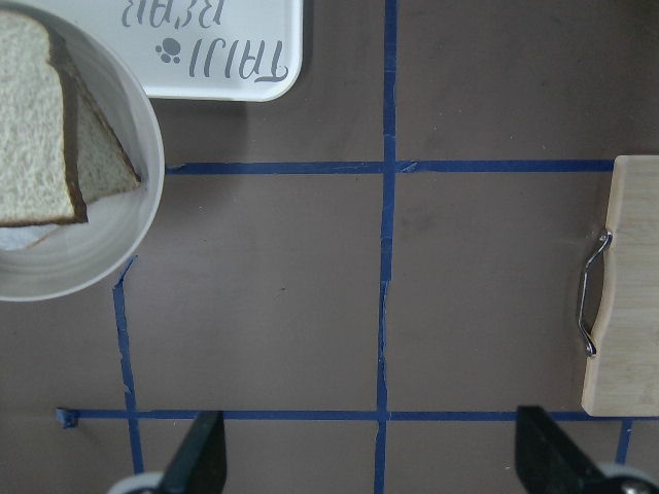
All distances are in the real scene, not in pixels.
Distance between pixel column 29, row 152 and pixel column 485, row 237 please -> 34.3 cm.
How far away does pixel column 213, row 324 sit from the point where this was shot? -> 44.2 cm.
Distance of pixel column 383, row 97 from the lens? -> 39.3 cm.
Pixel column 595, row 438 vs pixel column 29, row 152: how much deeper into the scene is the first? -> 19.4 cm.
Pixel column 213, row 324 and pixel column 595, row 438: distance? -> 38.5 cm.
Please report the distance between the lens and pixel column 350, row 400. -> 46.1 cm.
